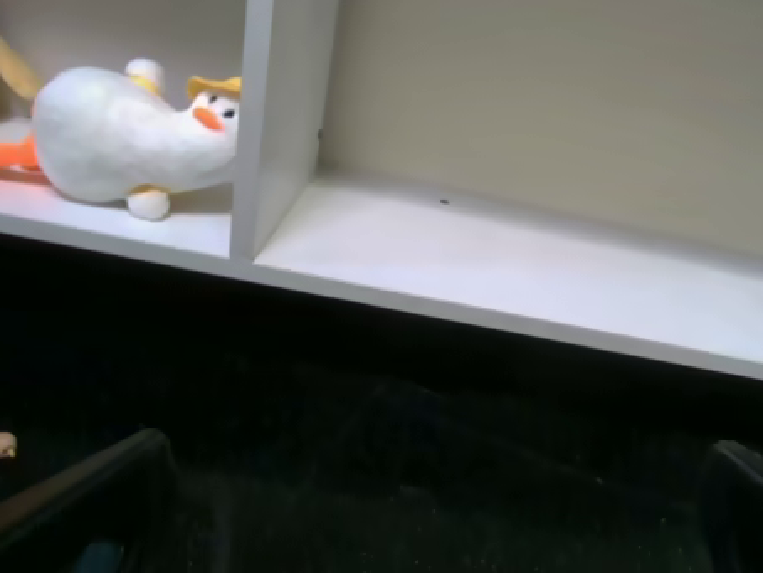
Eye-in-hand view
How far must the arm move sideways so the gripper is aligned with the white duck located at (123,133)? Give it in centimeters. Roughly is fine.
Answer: left: 17
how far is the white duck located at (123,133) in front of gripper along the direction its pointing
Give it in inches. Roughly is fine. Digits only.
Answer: 8
